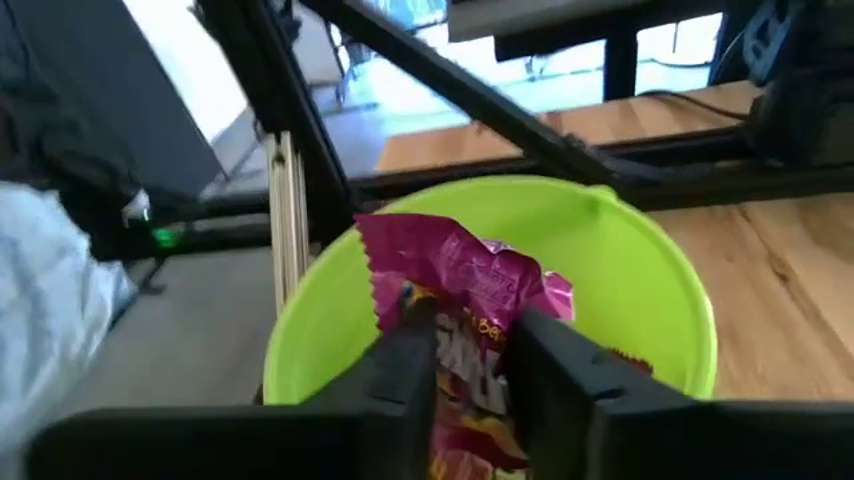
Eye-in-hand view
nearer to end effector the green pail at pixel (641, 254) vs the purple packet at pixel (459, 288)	The purple packet
